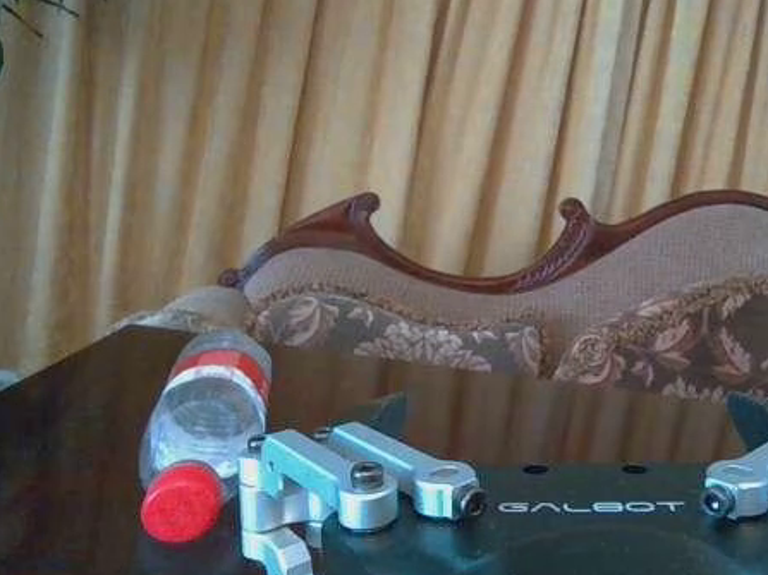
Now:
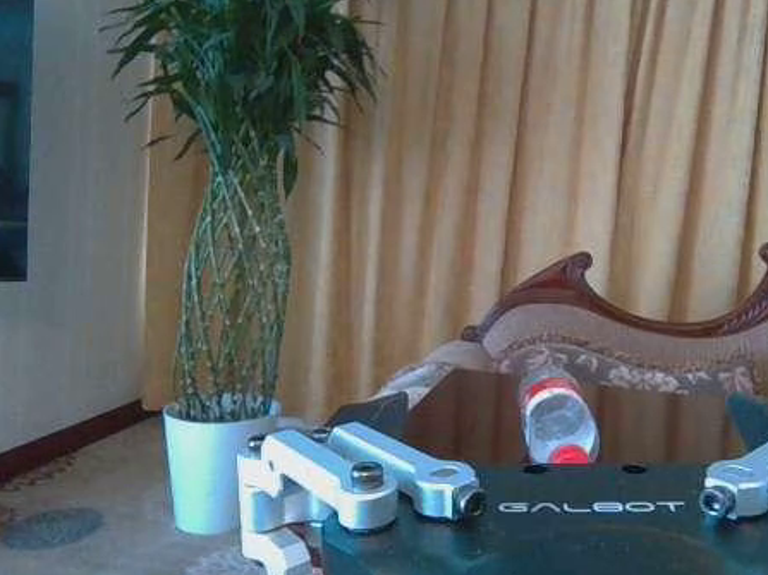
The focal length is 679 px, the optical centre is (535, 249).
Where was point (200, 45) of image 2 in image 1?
out of view
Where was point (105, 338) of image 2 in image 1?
out of view
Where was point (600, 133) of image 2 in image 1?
[404, 63]
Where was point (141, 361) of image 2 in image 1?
out of view
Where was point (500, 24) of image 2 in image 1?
out of view
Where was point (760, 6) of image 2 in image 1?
out of view
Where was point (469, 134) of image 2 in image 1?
[250, 47]
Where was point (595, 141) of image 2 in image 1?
[397, 72]
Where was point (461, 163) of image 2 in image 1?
[238, 80]
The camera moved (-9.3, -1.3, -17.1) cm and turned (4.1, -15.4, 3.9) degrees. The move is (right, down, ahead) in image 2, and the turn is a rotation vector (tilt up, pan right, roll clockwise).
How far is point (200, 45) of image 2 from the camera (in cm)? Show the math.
In image 1: out of view, so can't triangulate
Depth by eye ≈ 183.8 cm
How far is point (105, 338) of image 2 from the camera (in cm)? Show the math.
In image 1: out of view, so can't triangulate
Depth by eye ≈ 255.7 cm
